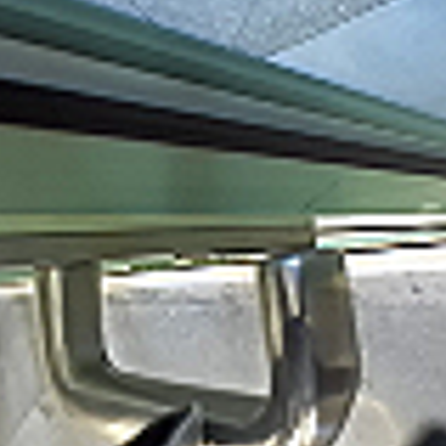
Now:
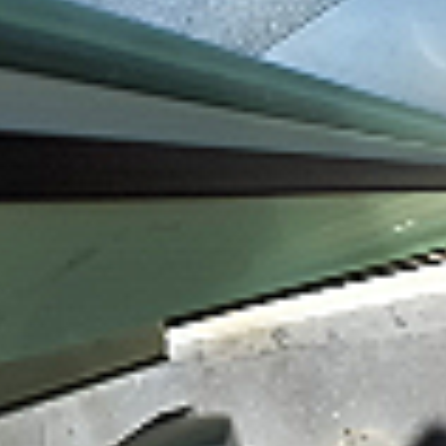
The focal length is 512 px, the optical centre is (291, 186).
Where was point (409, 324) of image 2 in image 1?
[424, 291]
